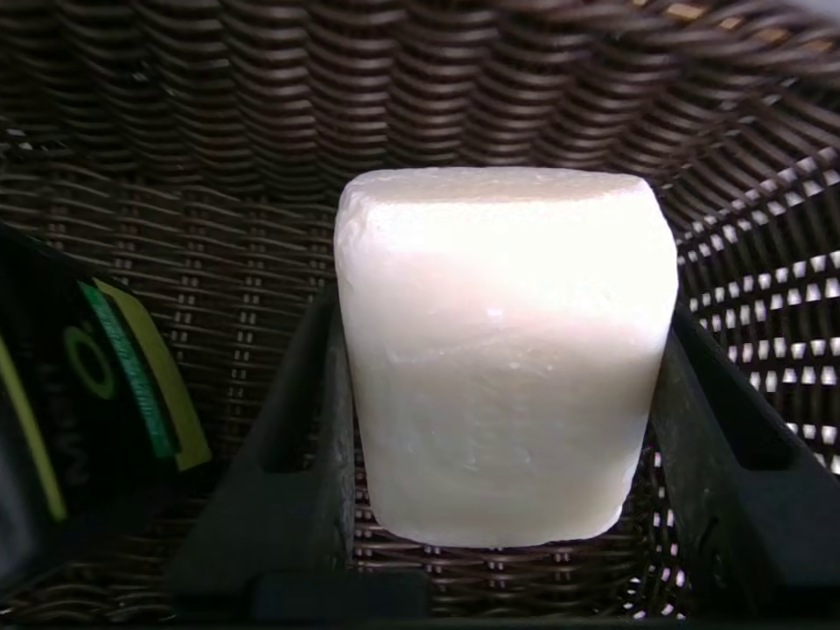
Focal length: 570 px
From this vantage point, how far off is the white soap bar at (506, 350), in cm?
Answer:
About 10.9 cm
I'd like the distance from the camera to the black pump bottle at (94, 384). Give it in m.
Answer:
About 0.117 m
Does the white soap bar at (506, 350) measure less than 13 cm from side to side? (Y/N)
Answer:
Y
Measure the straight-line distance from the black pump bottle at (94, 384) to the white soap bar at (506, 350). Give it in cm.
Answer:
About 8.6 cm
